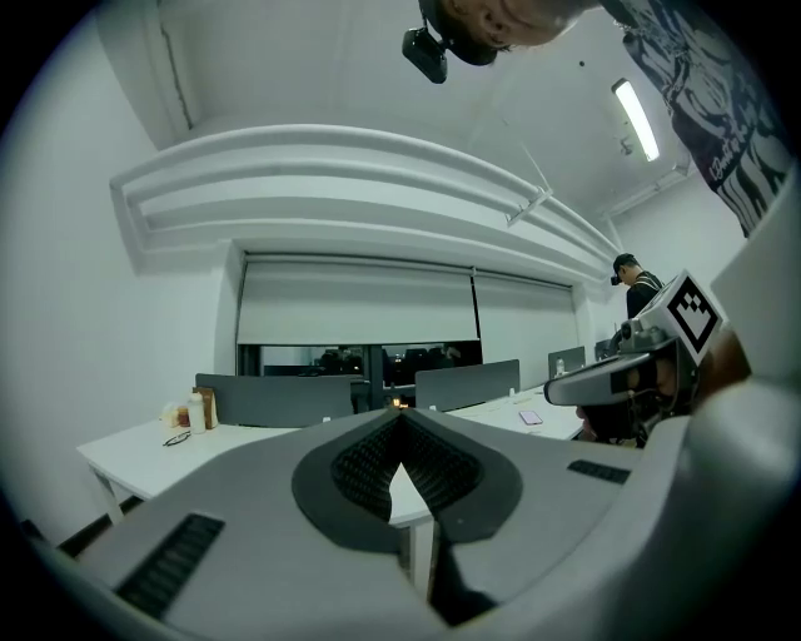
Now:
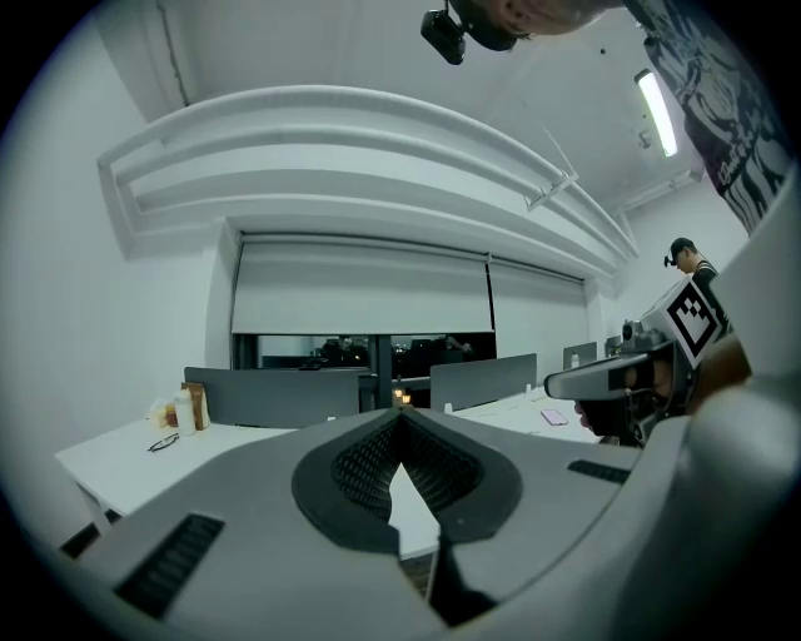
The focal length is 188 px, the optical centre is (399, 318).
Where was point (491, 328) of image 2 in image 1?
[476, 336]
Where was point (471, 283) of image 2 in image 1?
[457, 295]
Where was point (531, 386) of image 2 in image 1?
[514, 390]
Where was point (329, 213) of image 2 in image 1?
[325, 236]
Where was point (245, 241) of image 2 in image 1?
[249, 260]
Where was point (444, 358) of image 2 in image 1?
[436, 365]
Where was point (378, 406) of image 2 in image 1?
[374, 408]
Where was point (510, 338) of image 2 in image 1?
[496, 345]
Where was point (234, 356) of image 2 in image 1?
[239, 364]
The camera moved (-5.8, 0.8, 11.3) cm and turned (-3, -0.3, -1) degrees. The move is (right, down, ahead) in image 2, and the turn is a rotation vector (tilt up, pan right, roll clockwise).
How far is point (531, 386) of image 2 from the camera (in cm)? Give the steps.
Same point in image 1: (514, 390)
Lens distortion: too large to triangulate
Depth by eye ~ 102.5 cm
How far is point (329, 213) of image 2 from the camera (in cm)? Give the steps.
Same point in image 1: (325, 236)
Lens distortion: too large to triangulate
Depth by eye ~ 88.5 cm
